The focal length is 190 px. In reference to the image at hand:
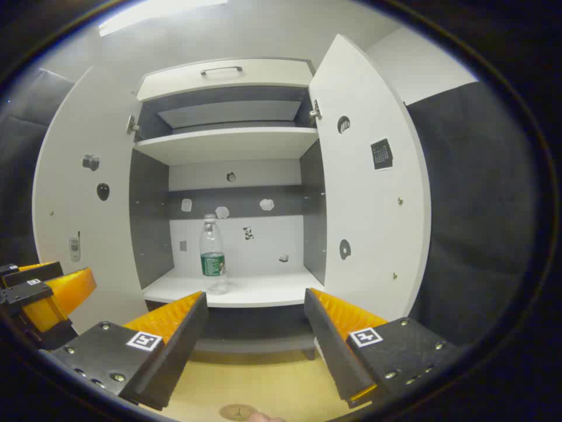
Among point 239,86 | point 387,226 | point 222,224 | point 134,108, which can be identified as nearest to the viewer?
point 387,226

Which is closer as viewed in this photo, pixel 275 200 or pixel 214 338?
pixel 214 338

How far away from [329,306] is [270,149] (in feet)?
1.794

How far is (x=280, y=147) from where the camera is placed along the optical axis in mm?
548

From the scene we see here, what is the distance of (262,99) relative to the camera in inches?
18.78

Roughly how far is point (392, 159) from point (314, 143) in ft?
1.186

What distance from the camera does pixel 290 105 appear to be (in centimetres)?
54.4

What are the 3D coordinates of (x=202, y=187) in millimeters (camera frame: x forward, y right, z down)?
(616, -274, -95)

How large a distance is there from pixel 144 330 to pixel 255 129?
18.42 inches

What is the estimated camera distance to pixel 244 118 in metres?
0.618

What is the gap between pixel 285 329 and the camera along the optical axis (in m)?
0.499

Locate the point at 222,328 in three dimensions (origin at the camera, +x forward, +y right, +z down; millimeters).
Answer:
(486, -178, 448)

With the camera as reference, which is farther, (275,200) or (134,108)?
(275,200)

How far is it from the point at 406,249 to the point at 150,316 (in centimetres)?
25.1

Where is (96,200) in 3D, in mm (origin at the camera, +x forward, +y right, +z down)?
(208, -323, -26)

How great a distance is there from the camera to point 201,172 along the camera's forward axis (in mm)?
617

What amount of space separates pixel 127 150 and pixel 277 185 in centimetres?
50.4

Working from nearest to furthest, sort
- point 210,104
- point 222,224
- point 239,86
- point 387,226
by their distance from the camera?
point 387,226, point 239,86, point 210,104, point 222,224

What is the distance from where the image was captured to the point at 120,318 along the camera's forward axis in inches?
8.18

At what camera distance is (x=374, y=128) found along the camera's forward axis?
21.5cm

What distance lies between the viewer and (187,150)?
47.0 cm

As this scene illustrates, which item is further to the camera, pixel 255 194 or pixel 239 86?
pixel 255 194

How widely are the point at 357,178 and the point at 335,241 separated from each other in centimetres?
15.9
